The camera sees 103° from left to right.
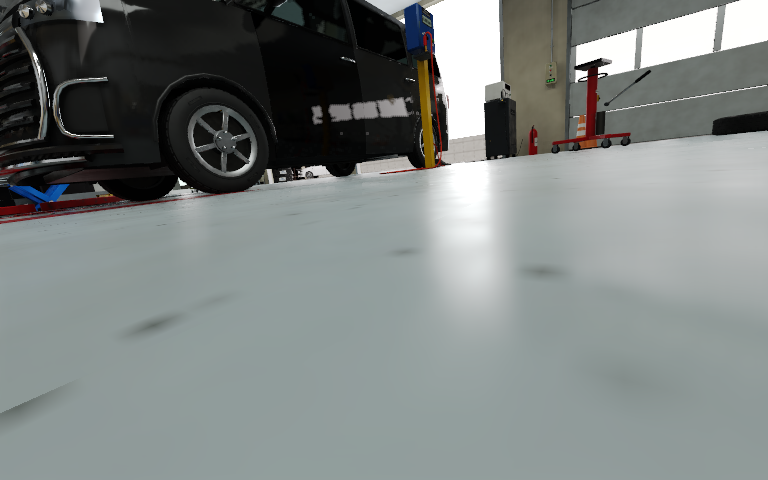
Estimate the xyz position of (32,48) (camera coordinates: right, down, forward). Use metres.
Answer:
(-1.619, -0.882, 1.413)

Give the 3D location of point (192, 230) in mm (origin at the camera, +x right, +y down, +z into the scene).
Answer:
(-200, -10, 321)

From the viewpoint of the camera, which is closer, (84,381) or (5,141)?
(84,381)

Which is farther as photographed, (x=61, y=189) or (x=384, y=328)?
(x=61, y=189)

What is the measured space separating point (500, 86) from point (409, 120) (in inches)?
76.36

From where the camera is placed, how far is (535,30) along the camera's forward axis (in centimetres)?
506.1

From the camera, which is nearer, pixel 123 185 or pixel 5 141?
pixel 5 141

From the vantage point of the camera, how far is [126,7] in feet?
5.14

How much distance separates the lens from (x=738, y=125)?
2713mm

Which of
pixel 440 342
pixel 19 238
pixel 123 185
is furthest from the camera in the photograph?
pixel 123 185

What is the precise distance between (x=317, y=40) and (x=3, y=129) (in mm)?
2073

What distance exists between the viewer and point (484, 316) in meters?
0.08

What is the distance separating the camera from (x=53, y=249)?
0.30 meters

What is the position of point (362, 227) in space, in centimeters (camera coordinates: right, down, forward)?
(-1.6, -0.9, 22.6)

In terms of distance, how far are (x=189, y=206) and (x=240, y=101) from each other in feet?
5.11

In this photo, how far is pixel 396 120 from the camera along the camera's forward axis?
359.4 cm

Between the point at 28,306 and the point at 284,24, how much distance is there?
112.70 inches

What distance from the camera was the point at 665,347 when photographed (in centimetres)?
6.0

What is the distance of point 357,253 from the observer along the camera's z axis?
155 mm

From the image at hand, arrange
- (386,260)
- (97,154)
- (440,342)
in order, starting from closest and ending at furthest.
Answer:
(440,342) → (386,260) → (97,154)

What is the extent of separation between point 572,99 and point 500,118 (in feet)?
4.15

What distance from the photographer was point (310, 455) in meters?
0.04

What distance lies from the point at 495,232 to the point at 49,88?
220.5cm
